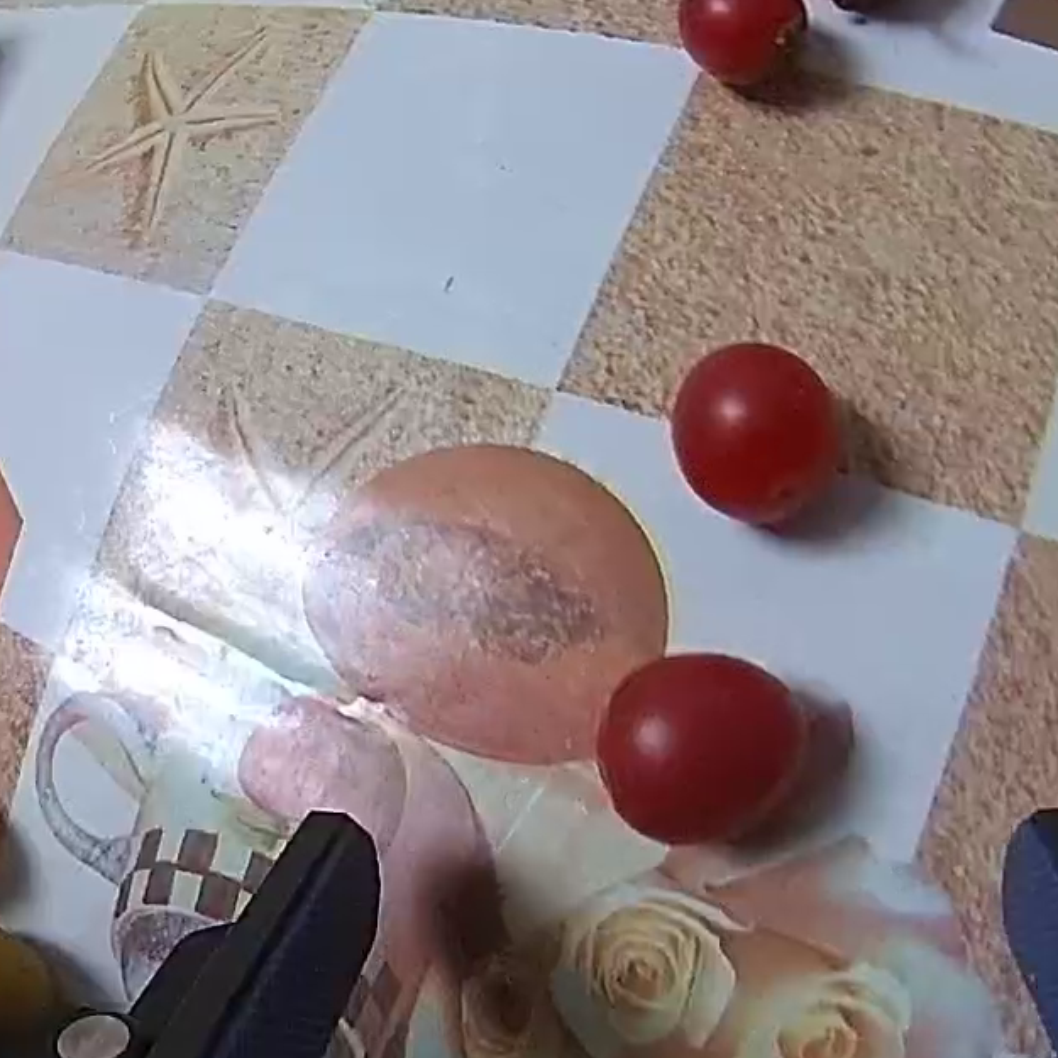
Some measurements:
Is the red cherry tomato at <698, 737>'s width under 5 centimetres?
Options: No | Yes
Yes

